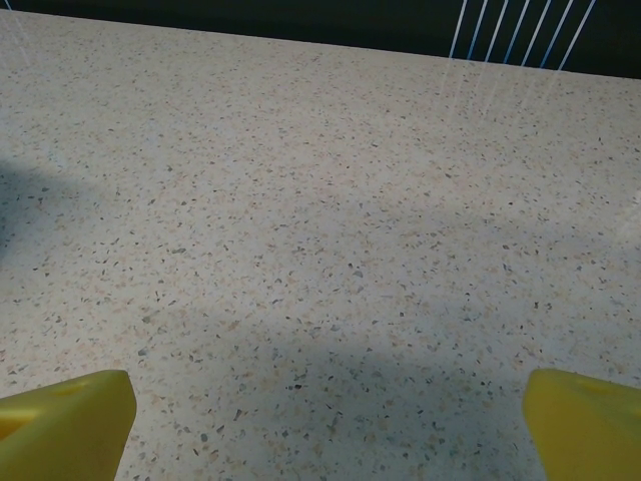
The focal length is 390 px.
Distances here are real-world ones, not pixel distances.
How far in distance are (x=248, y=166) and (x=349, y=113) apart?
10.1cm

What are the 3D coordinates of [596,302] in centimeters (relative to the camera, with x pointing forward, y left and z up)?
(20.8, -14.7, -3.1)

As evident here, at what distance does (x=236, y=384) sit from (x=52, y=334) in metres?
0.09

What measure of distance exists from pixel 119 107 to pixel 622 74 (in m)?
0.48

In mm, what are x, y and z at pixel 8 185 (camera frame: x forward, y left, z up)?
(252, 204, 38)

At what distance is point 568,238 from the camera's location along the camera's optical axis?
9.31 inches

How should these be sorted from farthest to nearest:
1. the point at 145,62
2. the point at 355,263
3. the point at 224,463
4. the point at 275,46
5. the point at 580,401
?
the point at 275,46, the point at 145,62, the point at 355,263, the point at 224,463, the point at 580,401

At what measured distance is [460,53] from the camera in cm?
40.5

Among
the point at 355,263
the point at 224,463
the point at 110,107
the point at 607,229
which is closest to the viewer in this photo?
the point at 224,463

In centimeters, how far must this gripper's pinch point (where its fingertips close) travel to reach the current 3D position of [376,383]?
9.1

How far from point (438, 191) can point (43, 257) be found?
0.788 ft

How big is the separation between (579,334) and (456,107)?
8.22 inches

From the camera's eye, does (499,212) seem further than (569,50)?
No

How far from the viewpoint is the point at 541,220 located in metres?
0.25

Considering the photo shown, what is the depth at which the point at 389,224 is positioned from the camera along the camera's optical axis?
0.785 ft

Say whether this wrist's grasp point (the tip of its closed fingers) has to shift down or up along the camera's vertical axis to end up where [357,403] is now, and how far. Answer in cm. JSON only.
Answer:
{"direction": "down", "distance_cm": 3.5}

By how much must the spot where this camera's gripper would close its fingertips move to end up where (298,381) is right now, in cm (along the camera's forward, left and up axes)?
(8.3, 1.2, -2.7)

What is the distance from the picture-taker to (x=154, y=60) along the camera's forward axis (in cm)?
36.6

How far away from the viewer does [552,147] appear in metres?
0.30

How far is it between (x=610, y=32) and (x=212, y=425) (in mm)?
470

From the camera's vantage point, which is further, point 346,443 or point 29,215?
point 29,215

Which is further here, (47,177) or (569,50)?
(569,50)

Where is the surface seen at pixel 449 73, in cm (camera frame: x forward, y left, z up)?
(36.7, -12.0, 16.1)

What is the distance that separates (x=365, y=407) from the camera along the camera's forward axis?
0.557 ft

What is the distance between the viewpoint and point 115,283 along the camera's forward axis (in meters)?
0.21

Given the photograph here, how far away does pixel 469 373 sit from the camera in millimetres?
181

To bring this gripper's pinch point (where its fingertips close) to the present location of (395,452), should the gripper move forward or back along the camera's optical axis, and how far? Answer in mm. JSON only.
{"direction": "forward", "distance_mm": 66}
